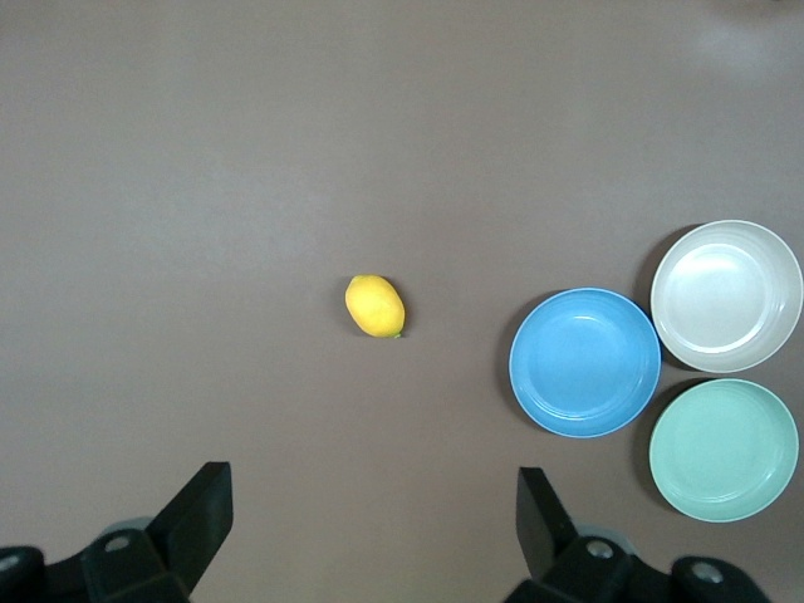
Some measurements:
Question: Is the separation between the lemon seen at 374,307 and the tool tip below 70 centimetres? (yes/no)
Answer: yes

